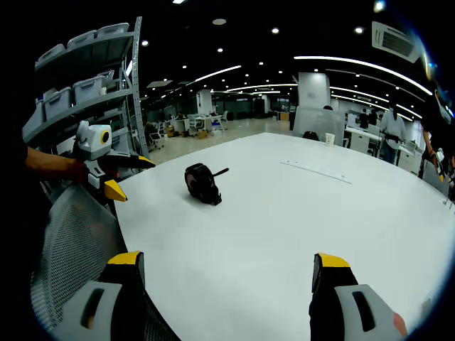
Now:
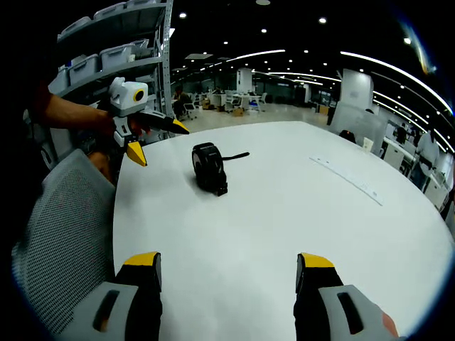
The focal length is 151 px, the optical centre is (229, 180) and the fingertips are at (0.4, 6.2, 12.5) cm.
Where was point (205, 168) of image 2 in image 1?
[200, 184]
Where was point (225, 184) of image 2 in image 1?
[219, 195]
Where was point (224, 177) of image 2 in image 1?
[216, 190]
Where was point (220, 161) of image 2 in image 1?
[211, 177]
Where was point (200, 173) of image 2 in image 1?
[195, 190]
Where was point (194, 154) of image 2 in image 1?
[188, 175]
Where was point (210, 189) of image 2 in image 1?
[206, 201]
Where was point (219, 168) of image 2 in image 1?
[211, 182]
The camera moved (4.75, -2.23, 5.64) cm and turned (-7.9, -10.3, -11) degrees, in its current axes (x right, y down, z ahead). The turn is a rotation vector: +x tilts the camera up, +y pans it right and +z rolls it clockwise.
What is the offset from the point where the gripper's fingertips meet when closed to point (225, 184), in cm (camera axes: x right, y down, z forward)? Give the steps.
In image 1: (219, 195)
Lens distortion: small
Corrected for the turn = (219, 195) rotated by (7.9, 10.3, 11) degrees = (245, 175)
Shift in x = 245 − 225 = 20 px
Pixels from centre = 245 − 229 = 16 px
Depth = (focal length × move right − pixels from centre × move ahead) / shift = (151 × 4.75 − 16 × 5.64) / 20 = (717.25 − 90.24) / 20 = 627.01 / 20 = 31.4 cm
Right of the camera = (x − centre x) × depth / focal length = (225 − 229) × 31.4 / 151 = -0.8 cm
Down from the camera = (y − centre y) × depth / focal length = (184 − 180) × 31.4 / 151 = 0.8 cm
From the fingertips = (right, down, depth) − fingertips = (-0.8, 0.8, 31.4) − (0.4, 6.2, 12.5) = (-1.2, -5.4, 18.9) cm
Between the fingers? no
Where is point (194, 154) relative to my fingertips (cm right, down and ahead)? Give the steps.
In image 1: (188, 175)
Lens distortion: small
Corrected for the turn = (188, 175) rotated by (7.9, 10.3, 11) degrees = (219, 149)
Shift in x = 219 − 194 = 25 px
Pixels from centre = 219 − 229 = -10 px
Depth = (focal length × move right − pixels from centre × move ahead) / shift = (151 × 4.75 − (-10) × 5.64) / 25 = (717.25 − (-56.4)) / 25 = 773.65 / 25 = 30.9 cm
Right of the camera ≈ -7.5 cm
Down from the camera ≈ -5.5 cm
From the fingertips = (right, down, depth) − fingertips = (-7.5, -5.5, 30.9) − (0.4, 6.2, 12.5) = (-7.9, -11.7, 18.4) cm
Between the fingers? no
